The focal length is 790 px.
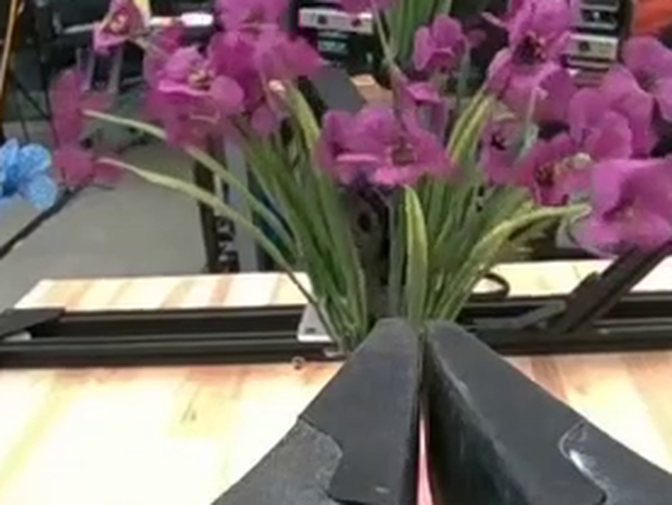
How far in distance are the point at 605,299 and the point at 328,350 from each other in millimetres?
230

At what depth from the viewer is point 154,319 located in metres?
0.737

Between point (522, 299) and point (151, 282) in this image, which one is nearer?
point (522, 299)

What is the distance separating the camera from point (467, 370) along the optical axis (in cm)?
8.9

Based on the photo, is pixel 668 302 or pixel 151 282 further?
pixel 151 282

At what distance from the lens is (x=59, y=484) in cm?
54.5

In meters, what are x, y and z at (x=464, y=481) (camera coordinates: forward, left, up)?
(0.080, -0.013, -0.023)

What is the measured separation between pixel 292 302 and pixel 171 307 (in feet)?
0.382

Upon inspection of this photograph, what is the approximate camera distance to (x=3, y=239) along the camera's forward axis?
342.9 centimetres

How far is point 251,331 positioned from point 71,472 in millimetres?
206

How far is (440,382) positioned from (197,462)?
49.7cm

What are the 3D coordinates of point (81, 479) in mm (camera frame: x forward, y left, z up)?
(549, 176, -156)

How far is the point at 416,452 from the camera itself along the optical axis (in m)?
0.074

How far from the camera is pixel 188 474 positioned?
54.4 cm

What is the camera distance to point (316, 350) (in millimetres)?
668

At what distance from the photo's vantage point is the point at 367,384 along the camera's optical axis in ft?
0.278

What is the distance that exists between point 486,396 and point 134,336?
668mm

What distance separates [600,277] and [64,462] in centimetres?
43.3

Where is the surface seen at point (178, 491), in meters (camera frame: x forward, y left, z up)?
(0.529, 0.105, -0.159)

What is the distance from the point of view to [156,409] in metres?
0.623
